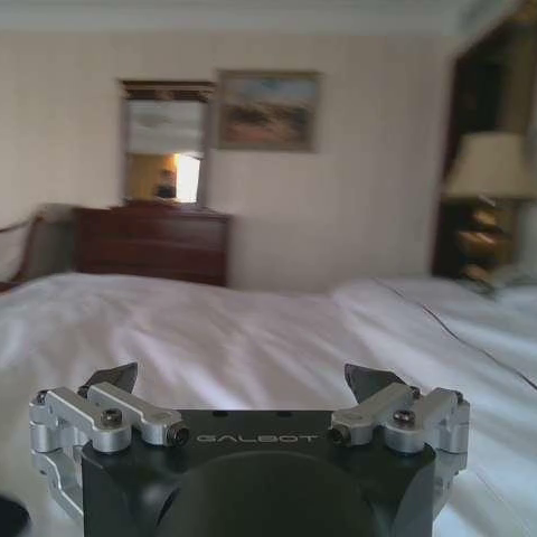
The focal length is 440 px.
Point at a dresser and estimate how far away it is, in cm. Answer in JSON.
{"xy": [170, 241], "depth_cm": 315.2}
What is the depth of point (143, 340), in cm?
92.3
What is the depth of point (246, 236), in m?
3.56
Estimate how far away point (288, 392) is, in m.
0.68
